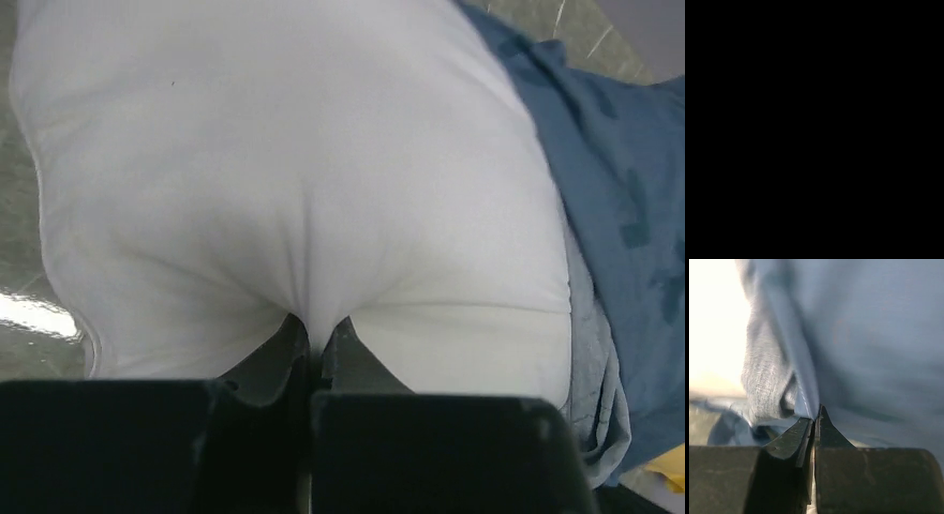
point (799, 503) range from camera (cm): 7
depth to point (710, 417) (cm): 38
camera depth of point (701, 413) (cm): 39
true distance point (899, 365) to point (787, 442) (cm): 10
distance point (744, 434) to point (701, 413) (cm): 11
